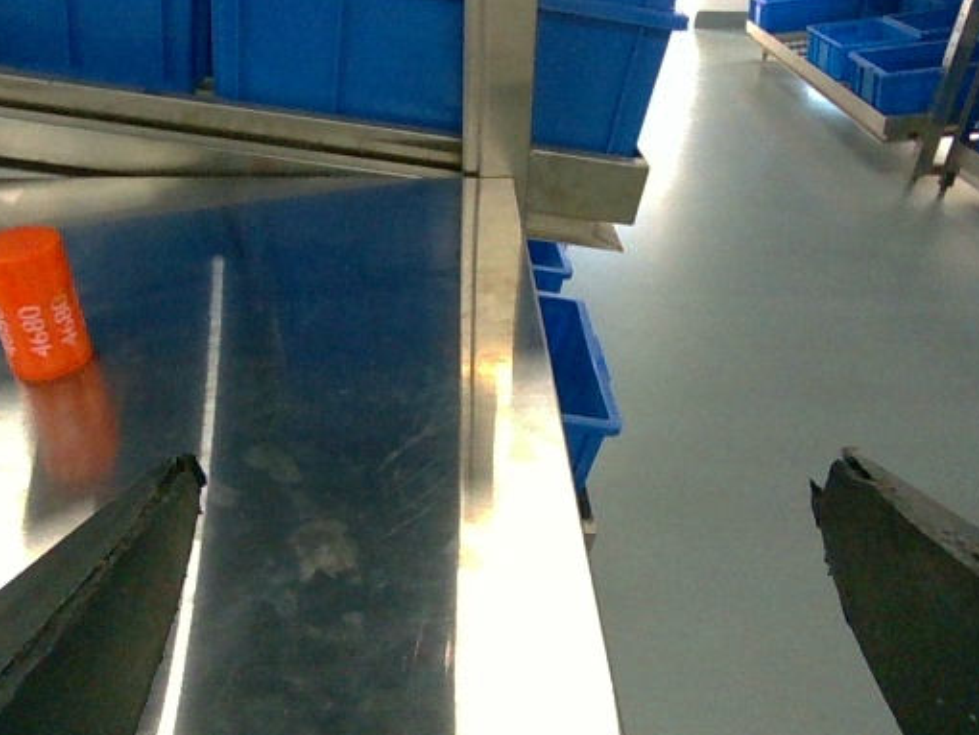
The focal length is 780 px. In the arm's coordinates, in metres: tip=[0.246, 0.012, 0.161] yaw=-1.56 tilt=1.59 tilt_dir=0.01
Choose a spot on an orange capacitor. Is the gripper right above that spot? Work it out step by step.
Orange capacitor: at (29, 306)
Spot straight below the gripper: below the picture
Offset right in the picture ≈ -0.243 m
Offset up in the picture ≈ 0.305 m
Picture right, in the arm's axes = (cos(yaw), sin(yaw)) = (cos(-1.56), sin(-1.56)) = (0.011, -1.000)
Picture up, in the arm's axes = (-sin(yaw), cos(yaw)) = (1.000, 0.011)
Move = offset right · picture right + offset up · picture up = -0.243 · (0.011, -1.000) + 0.305 · (1.000, 0.011) = (0.302, 0.246) m
Goal = tip + move = (0.246, 0.012) + (0.302, 0.246) = (0.548, 0.258) m
Distance to move = √(0.302² + 0.246²) = 0.390 m
Lined up (within 0.02 m)? 0.390 ≥ 0.02, so no
